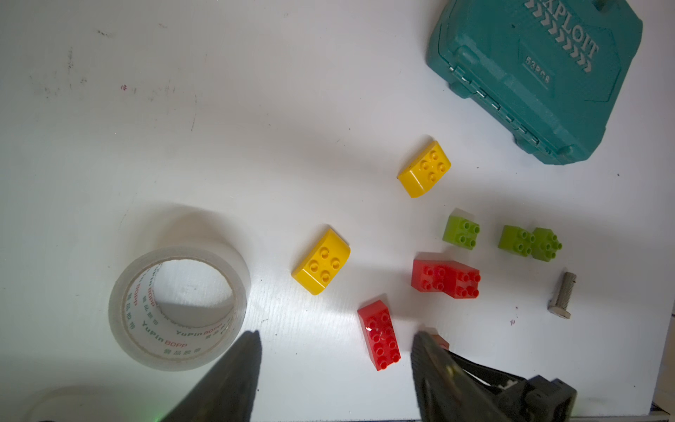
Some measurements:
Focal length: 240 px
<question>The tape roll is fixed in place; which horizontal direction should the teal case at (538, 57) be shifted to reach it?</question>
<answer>left</answer>
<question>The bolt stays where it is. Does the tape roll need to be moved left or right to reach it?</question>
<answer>right</answer>
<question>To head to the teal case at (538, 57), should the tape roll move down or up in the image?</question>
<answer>up</answer>
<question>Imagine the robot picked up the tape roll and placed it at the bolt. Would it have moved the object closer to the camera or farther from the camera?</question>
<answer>farther</answer>
